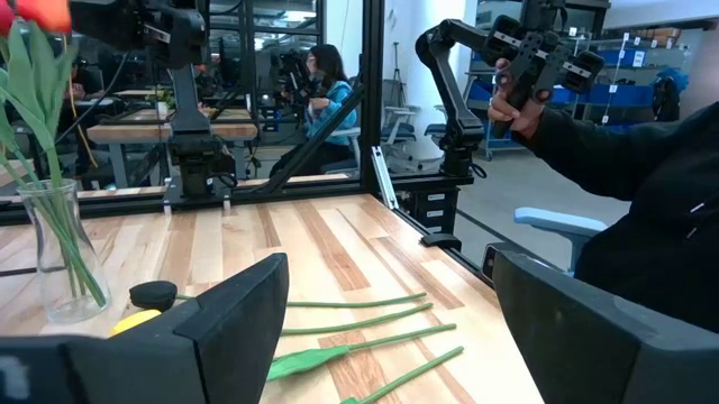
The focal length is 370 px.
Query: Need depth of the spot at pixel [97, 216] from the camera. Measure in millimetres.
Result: 708
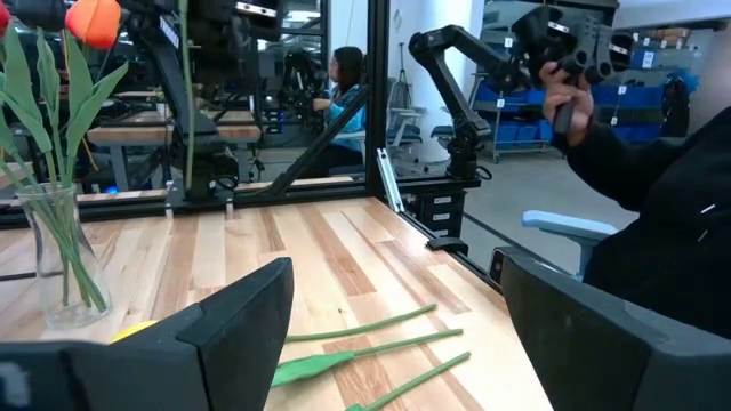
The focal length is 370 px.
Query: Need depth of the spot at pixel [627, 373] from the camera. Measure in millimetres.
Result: 62
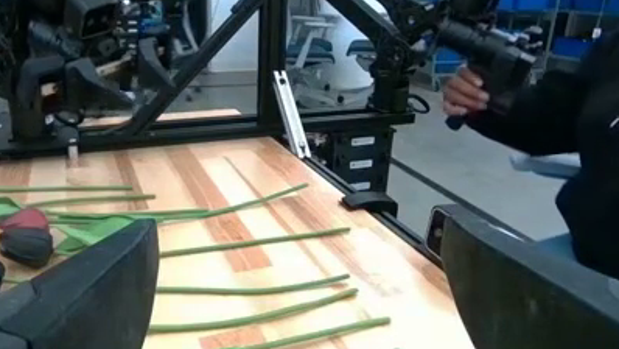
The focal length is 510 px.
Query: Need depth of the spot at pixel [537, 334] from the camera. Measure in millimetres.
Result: 81
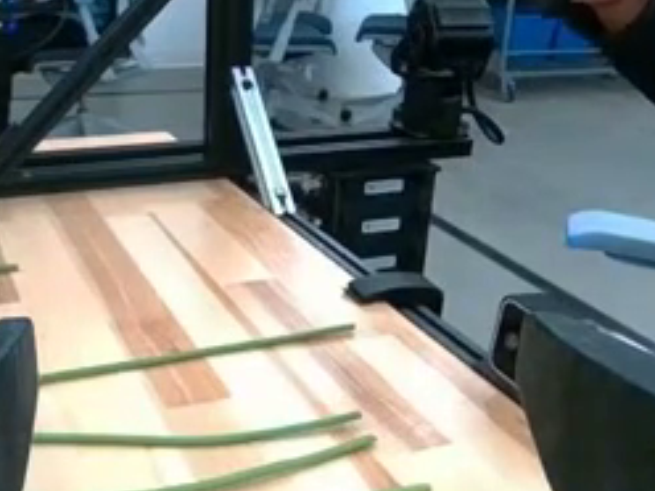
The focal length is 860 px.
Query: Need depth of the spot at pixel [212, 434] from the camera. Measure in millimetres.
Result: 455
